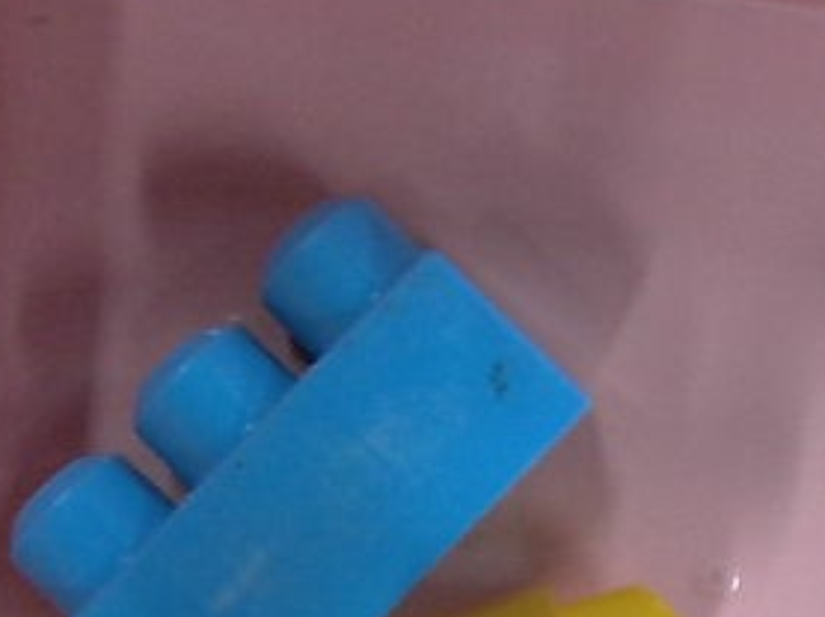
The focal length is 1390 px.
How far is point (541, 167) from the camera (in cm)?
26.3
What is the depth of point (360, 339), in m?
0.231
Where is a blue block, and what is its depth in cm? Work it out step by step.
Location: (336, 476)
Endpoints: (157, 368), (398, 601)
Apparent size = sqrt((398 - 157)^2 + (601 - 368)^2) = 335 px
Actual size ≈ 5.8 cm
Distance = focal length * actual size / apparent size = 1390 * 5.8 / 335 = 24.1 cm
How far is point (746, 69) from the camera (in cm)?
26.2
